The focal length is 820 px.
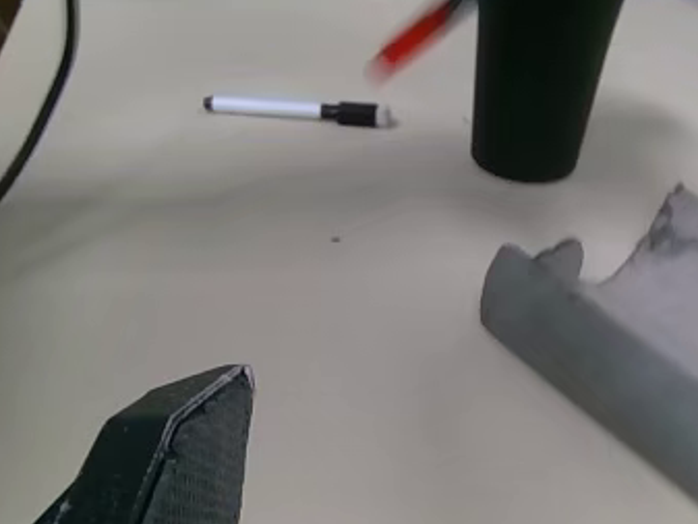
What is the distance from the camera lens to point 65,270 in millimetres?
341

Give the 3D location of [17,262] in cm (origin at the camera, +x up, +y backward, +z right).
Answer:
(-0.1, -34.4, -13.6)

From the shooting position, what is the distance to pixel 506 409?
0.275 m

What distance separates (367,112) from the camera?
476 mm

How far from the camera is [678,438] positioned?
248 mm

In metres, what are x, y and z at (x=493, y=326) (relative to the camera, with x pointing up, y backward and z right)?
(-0.025, -0.308, 0.056)

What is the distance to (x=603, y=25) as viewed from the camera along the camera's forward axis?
15.58 inches

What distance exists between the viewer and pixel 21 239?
0.359 m

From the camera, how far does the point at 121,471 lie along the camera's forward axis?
0.229ft

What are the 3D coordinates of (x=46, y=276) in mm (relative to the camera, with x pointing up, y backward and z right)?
(-6, -337, -121)

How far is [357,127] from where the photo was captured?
480 mm

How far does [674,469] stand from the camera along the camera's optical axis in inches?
9.69
